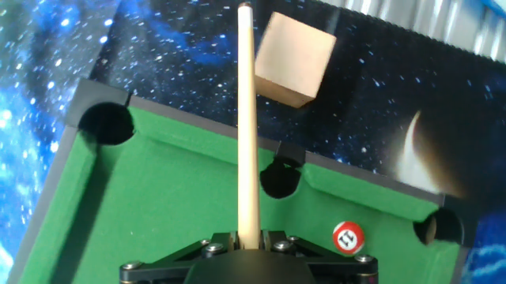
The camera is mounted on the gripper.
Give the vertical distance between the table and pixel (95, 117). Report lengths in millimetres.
59
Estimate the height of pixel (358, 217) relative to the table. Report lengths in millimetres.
54
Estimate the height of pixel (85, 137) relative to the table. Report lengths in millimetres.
65
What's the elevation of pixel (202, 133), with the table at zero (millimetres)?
72
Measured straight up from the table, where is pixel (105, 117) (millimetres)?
52
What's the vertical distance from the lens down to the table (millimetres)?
350
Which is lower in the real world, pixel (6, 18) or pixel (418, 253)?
pixel (6, 18)
